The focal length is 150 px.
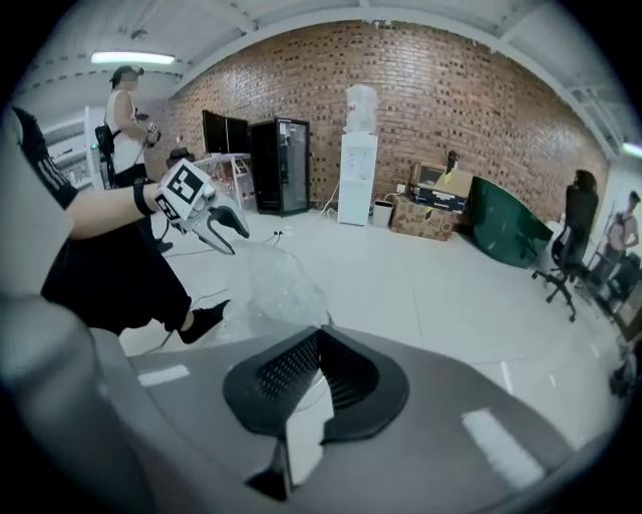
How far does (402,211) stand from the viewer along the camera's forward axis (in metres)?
1.297

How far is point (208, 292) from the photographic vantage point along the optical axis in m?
0.705

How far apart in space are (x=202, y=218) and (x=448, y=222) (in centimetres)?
175.1

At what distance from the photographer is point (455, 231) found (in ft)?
5.047

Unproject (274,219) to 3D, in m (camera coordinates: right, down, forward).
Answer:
(-0.537, -0.369, 1.658)

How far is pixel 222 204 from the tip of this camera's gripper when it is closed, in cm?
29.8

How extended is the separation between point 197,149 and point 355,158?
9.328 ft

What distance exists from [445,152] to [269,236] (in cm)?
203.9

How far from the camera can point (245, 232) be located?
31.1 cm

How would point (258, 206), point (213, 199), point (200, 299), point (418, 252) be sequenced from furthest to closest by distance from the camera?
point (258, 206), point (418, 252), point (200, 299), point (213, 199)

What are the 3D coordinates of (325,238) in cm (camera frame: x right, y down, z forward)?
(3.3, -11.2, 126.3)

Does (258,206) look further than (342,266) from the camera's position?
Yes

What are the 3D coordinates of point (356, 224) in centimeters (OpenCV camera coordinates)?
(35.8, -28.1, 151.3)

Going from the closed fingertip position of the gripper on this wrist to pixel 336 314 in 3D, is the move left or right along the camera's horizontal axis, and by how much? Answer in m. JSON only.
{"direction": "right", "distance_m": 0.074}

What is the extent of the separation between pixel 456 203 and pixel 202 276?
2127 mm

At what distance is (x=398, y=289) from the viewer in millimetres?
775

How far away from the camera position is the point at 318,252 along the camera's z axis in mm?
1078

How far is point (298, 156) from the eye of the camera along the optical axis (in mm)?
1509

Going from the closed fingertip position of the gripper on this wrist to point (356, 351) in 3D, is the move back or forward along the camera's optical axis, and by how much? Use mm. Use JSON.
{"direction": "back", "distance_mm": 34}

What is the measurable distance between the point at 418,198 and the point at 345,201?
692mm

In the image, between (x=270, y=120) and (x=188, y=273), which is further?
(x=270, y=120)

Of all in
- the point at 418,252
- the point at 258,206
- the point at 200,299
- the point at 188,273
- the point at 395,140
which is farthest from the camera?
the point at 258,206

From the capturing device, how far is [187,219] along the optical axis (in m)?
0.211

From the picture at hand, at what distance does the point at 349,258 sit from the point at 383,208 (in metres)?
0.723

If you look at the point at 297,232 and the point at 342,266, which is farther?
the point at 297,232

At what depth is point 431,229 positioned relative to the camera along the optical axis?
1.280 meters

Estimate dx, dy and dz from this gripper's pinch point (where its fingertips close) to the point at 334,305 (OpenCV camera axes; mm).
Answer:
(68, 202, 584)
